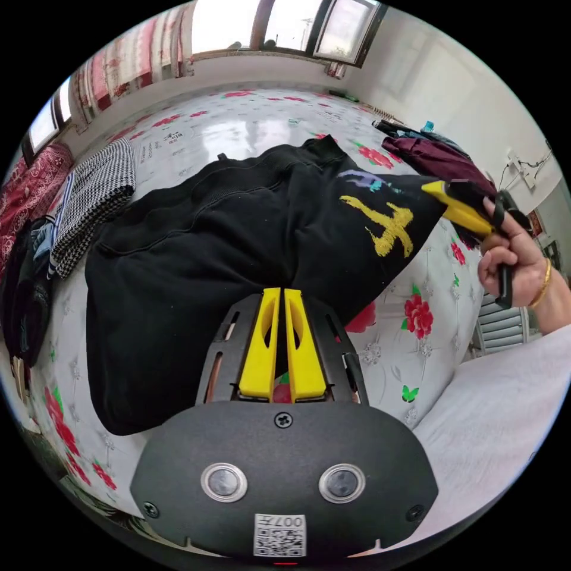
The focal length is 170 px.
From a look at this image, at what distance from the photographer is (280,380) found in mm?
179

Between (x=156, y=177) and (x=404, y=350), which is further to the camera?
(x=156, y=177)

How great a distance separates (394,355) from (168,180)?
0.531 meters

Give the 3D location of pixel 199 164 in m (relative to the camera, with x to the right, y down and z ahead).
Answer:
(-0.198, -0.281, 0.280)

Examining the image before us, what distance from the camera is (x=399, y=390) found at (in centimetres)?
18.6

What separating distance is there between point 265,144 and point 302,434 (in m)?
0.514

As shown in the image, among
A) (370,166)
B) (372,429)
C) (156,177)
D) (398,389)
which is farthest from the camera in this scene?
(370,166)

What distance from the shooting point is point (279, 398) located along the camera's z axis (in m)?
0.172

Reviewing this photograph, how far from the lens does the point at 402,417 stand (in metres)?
0.171

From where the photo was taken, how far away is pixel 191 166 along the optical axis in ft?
0.905

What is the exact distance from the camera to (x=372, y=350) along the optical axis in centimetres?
20.3

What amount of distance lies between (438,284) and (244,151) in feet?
1.726

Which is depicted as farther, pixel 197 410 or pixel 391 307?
pixel 391 307

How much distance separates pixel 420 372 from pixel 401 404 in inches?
2.45

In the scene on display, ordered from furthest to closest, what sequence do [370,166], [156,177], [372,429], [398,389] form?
[370,166]
[156,177]
[398,389]
[372,429]

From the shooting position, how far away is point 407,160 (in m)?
0.448

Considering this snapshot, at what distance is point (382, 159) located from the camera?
16.03 inches

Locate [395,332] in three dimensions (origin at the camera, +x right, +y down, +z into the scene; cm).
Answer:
(16.1, 6.4, 21.5)

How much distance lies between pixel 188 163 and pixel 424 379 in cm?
64.2

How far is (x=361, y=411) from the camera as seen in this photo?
4.7cm

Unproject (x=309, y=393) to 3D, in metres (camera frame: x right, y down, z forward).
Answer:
(0.009, 0.043, 0.061)

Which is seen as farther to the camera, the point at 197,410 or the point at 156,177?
the point at 156,177
